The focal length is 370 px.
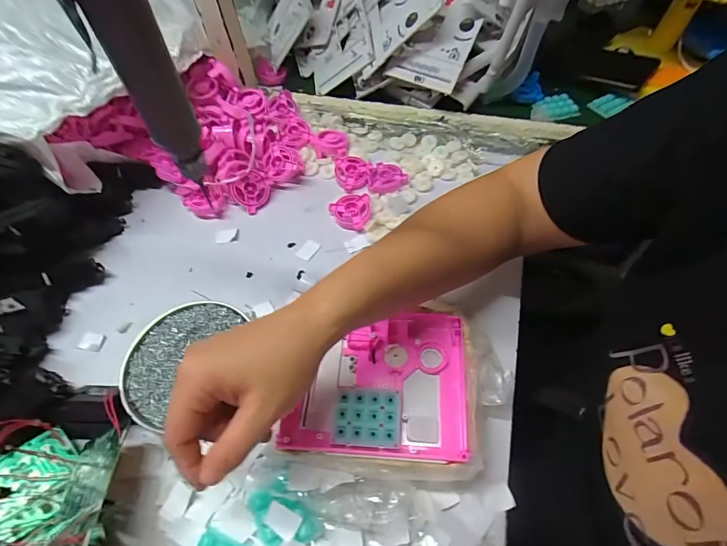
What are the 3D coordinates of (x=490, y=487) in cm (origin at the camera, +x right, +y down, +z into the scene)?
(11.4, 19.1, 31.9)

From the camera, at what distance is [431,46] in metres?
0.560

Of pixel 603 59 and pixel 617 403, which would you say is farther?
pixel 603 59

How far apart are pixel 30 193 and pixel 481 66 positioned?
612 millimetres

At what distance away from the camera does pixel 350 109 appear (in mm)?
608

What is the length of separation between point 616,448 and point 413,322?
0.189 metres

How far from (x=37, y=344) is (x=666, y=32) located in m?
0.948

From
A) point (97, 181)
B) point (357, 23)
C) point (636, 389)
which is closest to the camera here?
point (636, 389)

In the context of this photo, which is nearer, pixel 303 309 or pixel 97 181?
pixel 303 309

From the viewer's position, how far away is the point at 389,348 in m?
0.363

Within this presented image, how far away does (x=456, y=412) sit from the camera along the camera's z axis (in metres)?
0.324

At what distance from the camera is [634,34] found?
631 mm

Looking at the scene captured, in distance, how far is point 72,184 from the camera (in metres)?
0.501

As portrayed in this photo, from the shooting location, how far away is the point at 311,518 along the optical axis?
0.993ft

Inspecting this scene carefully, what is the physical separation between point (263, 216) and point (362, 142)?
19.4 centimetres

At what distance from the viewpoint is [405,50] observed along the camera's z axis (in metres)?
0.562

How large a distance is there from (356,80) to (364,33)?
0.063 m

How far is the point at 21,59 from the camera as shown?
1.419ft

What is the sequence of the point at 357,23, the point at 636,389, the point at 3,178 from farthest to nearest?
1. the point at 357,23
2. the point at 3,178
3. the point at 636,389

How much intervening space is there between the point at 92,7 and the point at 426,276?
0.254 m

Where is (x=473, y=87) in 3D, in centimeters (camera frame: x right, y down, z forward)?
(16.5, -27.5, 57.0)

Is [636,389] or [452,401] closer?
[636,389]

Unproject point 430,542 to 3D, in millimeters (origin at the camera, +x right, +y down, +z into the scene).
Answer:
(56, 226, 297)
